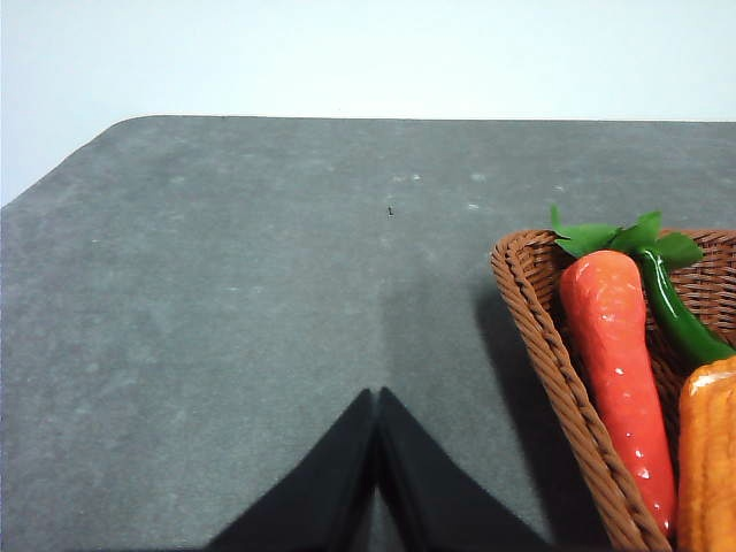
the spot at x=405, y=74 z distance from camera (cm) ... 70
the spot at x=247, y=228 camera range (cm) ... 45
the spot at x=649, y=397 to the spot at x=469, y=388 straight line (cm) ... 9
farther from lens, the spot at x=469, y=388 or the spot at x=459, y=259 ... spot at x=459, y=259
